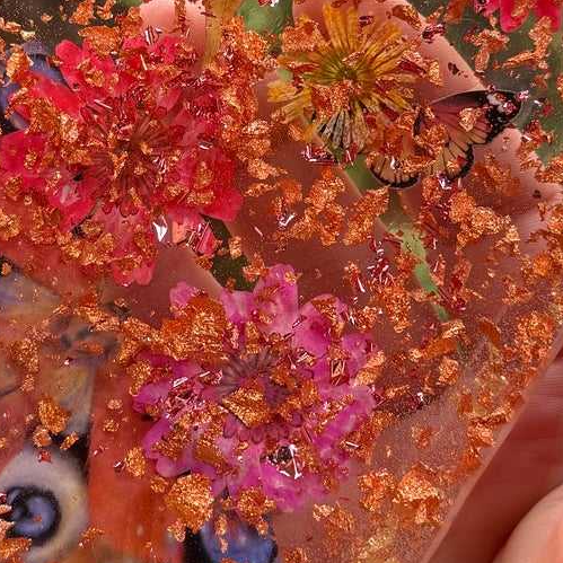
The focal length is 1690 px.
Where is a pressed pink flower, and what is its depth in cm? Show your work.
Position in the image: (123, 149)
Edge pixels: (54, 51), (194, 244)
Apparent span = sqrt((194 - 54)**2 + (244 - 51)**2) = 238 px
Actual span ~ 3.6 cm
Distance from the camera = focal length * actual span / apparent span = 1690 * 3.6 / 238 = 25.6 cm
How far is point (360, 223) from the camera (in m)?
0.26
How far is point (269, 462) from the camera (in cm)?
25.2
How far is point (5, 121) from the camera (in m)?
0.25
